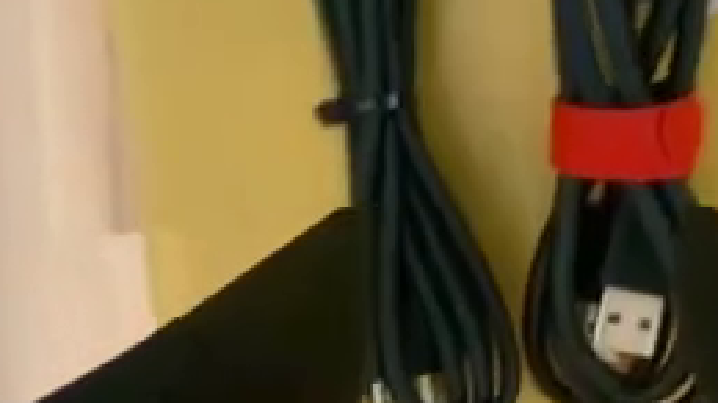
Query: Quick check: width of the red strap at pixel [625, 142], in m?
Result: around 0.014 meters
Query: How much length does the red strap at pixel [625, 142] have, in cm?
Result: around 2.8 centimeters
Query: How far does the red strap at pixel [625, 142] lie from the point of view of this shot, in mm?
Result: around 158 millimeters
